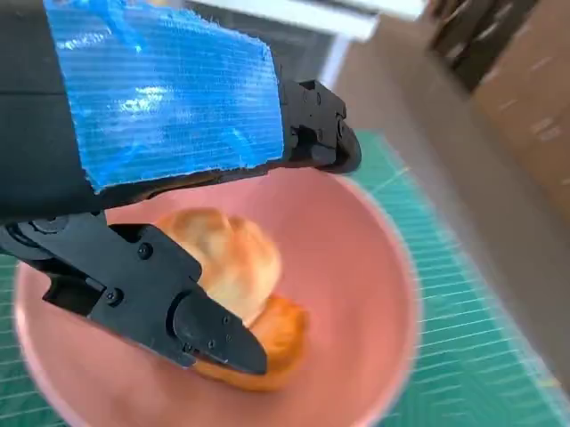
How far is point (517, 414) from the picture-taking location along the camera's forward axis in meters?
0.269

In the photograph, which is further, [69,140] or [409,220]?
[409,220]

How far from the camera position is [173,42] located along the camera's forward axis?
6.2 centimetres

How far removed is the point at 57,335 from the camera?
5.85 inches

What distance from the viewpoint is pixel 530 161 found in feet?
6.216

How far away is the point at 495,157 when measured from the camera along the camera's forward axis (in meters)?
2.125

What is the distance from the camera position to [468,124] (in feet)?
7.618

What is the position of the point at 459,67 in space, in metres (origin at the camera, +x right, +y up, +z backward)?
(1.232, 1.046, -2.433)

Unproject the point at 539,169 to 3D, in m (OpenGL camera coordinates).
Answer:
(1.367, 0.248, -1.850)

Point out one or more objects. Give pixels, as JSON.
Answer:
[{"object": "bowl", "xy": [365, 268]}, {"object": "bread", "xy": [227, 258]}]

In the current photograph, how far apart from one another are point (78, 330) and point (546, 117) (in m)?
2.282

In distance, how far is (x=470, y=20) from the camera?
233.5cm

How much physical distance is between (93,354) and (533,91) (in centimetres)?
237.0

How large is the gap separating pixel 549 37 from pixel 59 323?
2447 mm

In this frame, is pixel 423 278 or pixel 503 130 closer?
pixel 423 278

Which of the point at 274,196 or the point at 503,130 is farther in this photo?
the point at 503,130

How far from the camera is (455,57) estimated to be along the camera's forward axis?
2.460 m

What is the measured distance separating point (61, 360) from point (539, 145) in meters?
2.283
